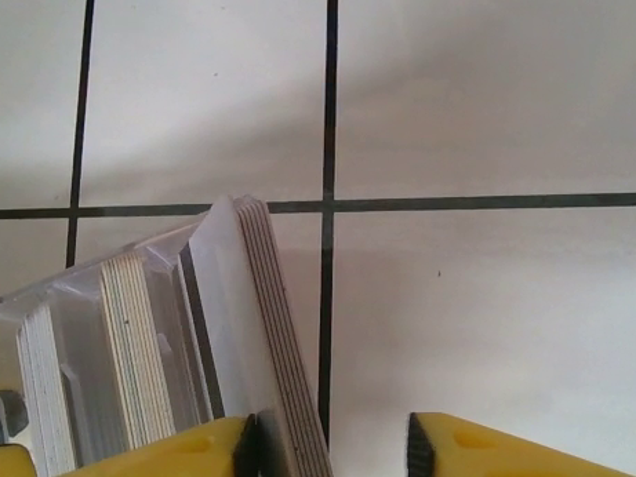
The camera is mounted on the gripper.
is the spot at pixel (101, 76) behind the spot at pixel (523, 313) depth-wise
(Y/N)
Y

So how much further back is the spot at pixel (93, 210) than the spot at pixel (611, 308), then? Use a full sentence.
Relative to the camera, the spot at pixel (93, 210) is deeper than the spot at pixel (611, 308) by 50 millimeters.

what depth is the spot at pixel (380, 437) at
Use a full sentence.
Relative to the camera, the spot at pixel (380, 437) sits at a depth of 167 millimeters.

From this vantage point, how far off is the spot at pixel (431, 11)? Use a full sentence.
The spot at pixel (431, 11) has a depth from the camera of 179 millimeters.

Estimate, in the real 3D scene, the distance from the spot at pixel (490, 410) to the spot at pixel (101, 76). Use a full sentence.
The distance of the spot at pixel (490, 410) from the spot at pixel (101, 76) is about 183 millimeters.

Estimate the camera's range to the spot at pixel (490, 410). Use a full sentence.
The depth of the spot at pixel (490, 410) is 160 millimeters.

